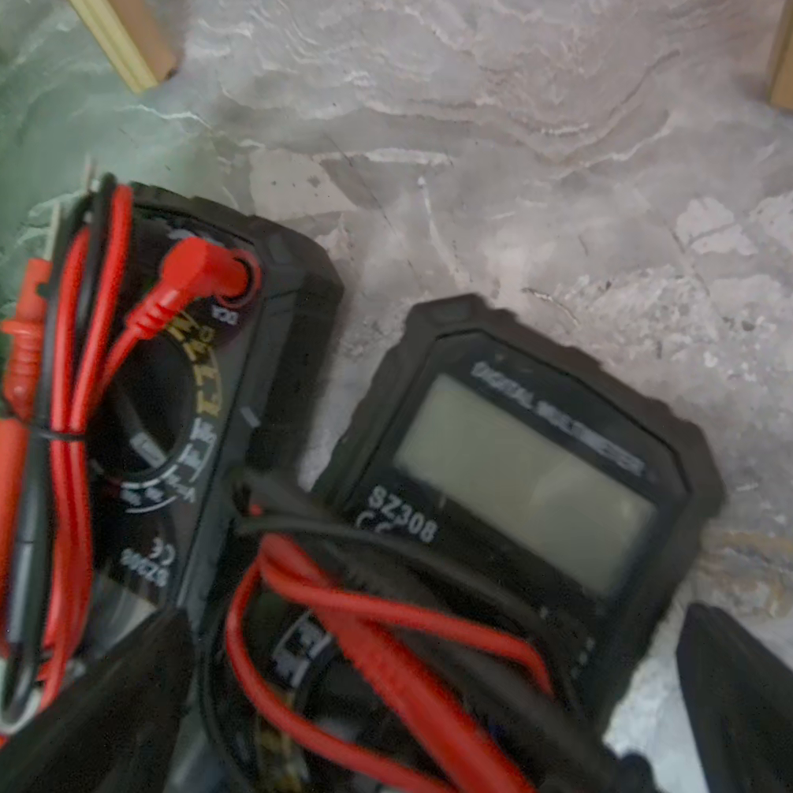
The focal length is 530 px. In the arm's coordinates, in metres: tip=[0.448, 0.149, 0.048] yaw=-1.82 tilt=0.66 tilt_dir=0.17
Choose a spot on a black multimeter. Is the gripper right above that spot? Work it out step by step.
Black multimeter: pixel (534, 463)
Going straight down, the gripper lands at: (444, 642)
Error right in the picture ≈ 0.016 m
Error up in the picture ≈ 0.030 m
Picture right, in the arm's axes = (cos(yaw), sin(yaw)) = (cos(-1.82), sin(-1.82)) = (-0.247, -0.969)
Picture up, in the arm's axes = (-sin(yaw), cos(yaw)) = (0.969, -0.247)
Move = error right × picture right + error up × picture up = 0.016 × (-0.247, -0.969) + 0.030 × (0.969, -0.247) = (0.025, -0.023) m
Target = tip + move = (0.448, 0.149) + (0.025, -0.023) = (0.473, 0.126) m
Length of the move = √(0.025² + (-0.023)²) = 0.034 m
Lined up (within 0.02 m)? 0.034 ≥ 0.02, so no
